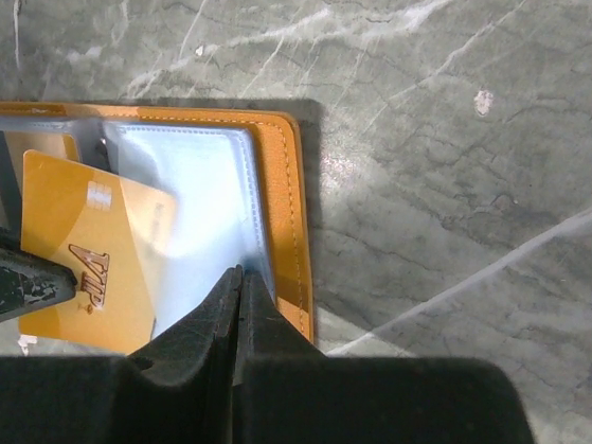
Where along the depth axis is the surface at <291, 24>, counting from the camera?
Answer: 11.9 cm
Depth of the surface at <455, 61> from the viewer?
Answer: 10.6 cm
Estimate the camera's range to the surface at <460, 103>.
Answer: 10.9 cm
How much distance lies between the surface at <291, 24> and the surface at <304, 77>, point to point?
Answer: 1.4 cm
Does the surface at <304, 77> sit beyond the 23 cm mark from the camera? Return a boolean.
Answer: False
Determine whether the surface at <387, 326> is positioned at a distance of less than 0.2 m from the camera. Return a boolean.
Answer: True
